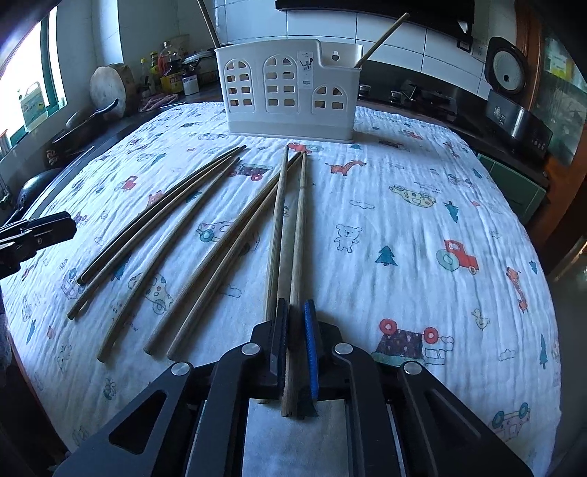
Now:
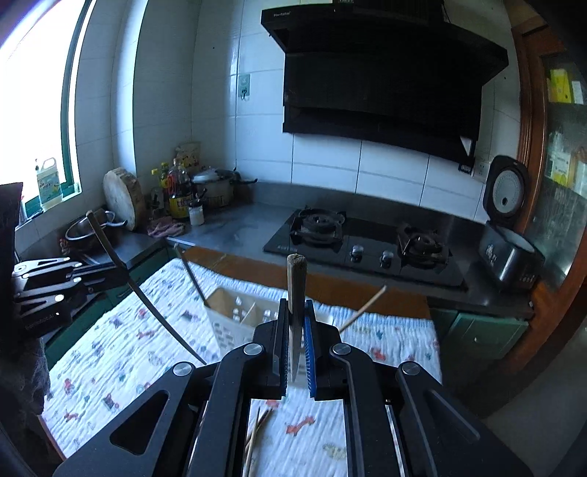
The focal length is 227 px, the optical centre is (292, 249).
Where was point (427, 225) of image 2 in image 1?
[431, 88]
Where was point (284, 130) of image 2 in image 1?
[277, 7]
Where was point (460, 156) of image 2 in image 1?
[458, 33]
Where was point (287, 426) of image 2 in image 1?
[330, 166]
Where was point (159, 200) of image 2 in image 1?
[150, 83]
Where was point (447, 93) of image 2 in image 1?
out of view
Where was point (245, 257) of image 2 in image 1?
hidden
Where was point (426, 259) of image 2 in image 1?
[435, 109]
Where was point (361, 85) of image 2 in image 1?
out of view
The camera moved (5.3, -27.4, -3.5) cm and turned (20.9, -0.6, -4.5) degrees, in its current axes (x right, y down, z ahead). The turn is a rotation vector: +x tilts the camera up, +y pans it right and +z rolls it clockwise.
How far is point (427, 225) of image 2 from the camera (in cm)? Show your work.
In image 1: (431, 88)
Lens distortion: too large to triangulate
Depth by eye ≈ 96.4 cm
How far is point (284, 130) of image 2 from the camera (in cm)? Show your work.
In image 1: (277, 7)
Lens distortion: too large to triangulate
Depth by eye ≈ 94.0 cm
